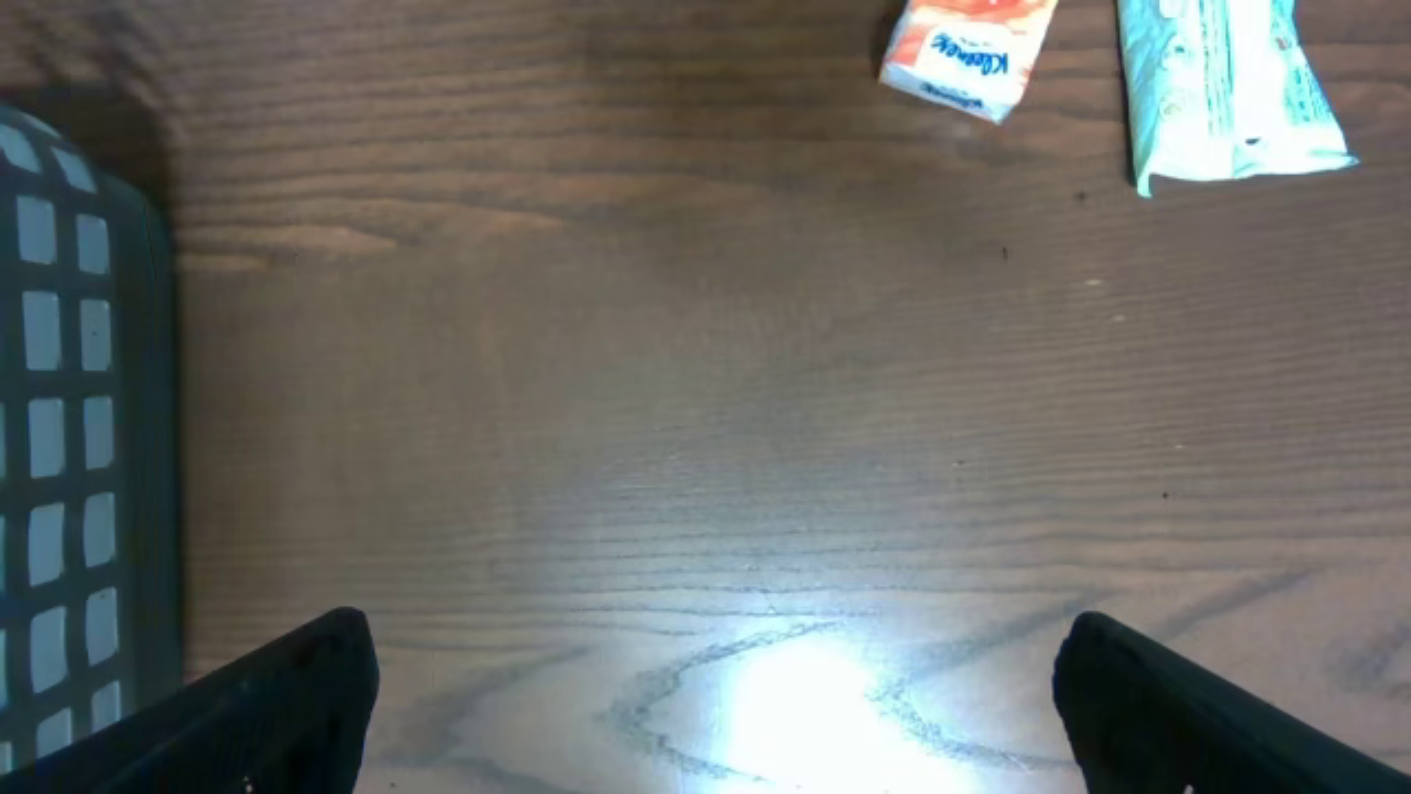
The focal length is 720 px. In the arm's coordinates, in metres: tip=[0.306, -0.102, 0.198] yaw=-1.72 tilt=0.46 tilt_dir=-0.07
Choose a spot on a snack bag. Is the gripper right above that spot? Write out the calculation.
Snack bag: at (962, 54)
Where the gripper would land: (727, 479)
Gap right in the picture ≈ 0.086 m
Gap up in the picture ≈ 0.165 m
Picture right, in the arm's axes = (cos(yaw), sin(yaw)) = (cos(-1.72), sin(-1.72)) = (-0.149, -0.989)
Picture up, in the arm's axes = (-sin(yaw), cos(yaw)) = (0.989, -0.149)
Move = gap right · picture right + gap up · picture up = 0.086 · (-0.149, -0.989) + 0.165 · (0.989, -0.149) = (0.150, -0.110) m
Target = tip + move = (0.306, -0.102) + (0.150, -0.110) = (0.456, -0.212) m
Distance to move = √(0.150² + (-0.110)²) = 0.186 m
Lined up (within 0.02 m)? 0.186 ≥ 0.02, so no
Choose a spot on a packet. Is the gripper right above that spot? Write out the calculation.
Packet: at (1231, 111)
Where the gripper would land: (727, 479)
Gap right in the picture ≈ 0.191 m
Gap up in the picture ≈ 0.146 m
Picture right, in the arm's axes = (cos(yaw), sin(yaw)) = (cos(-1.72), sin(-1.72)) = (-0.149, -0.989)
Picture up, in the arm's axes = (-sin(yaw), cos(yaw)) = (0.989, -0.149)
Move = gap right · picture right + gap up · picture up = 0.191 · (-0.149, -0.989) + 0.146 · (0.989, -0.149) = (0.116, -0.211) m
Target = tip + move = (0.306, -0.102) + (0.116, -0.211) = (0.422, -0.313) m
Distance to move = √(0.116² + (-0.211)²) = 0.241 m
Lined up (within 0.02 m)? 0.241 ≥ 0.02, so no
